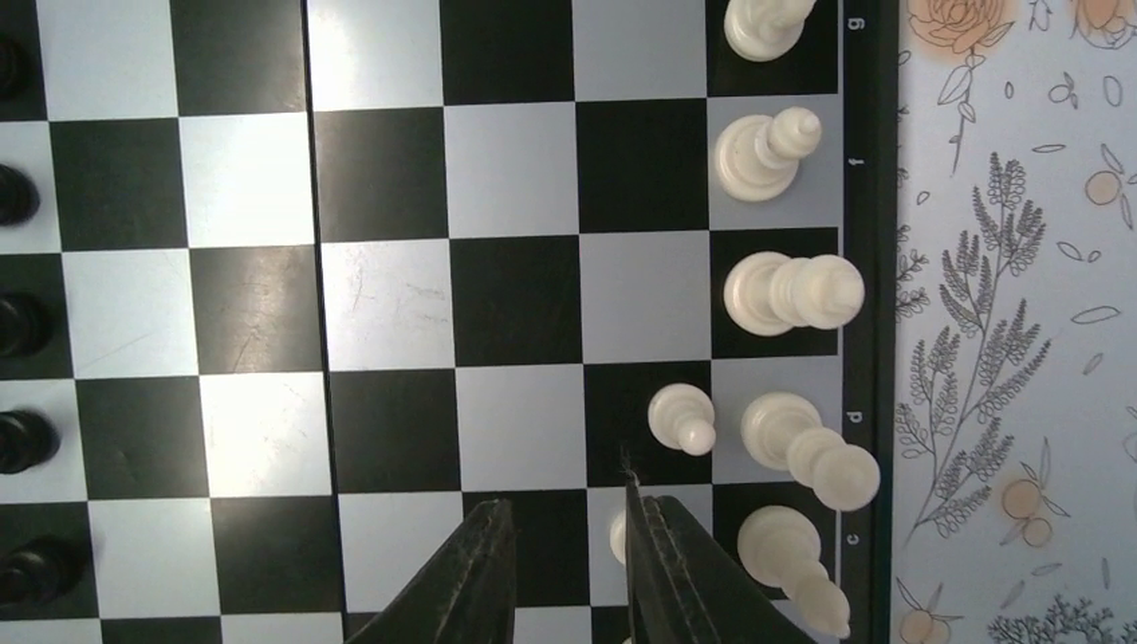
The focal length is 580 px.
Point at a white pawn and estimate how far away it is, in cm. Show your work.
Location: (681, 417)
Endpoints: (648, 419), (715, 419)
Size in the image = 715 - 648 = 67 px
Physical size: about 1.6 cm
Depth = focal length * physical size / size in the image = 580 * 1.6 / 67 = 13.9 cm
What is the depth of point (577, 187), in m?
0.14
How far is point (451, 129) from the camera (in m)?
0.14
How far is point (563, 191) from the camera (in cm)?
13.9
